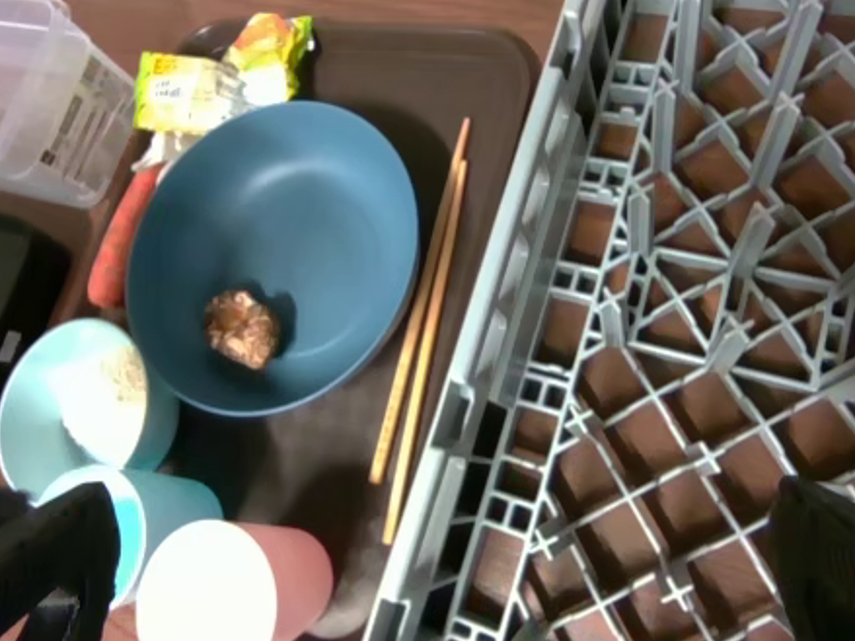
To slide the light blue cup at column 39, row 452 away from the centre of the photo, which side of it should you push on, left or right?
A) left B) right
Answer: B)
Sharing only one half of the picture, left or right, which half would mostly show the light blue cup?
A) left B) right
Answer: A)
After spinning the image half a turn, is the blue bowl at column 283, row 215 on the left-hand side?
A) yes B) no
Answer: B)
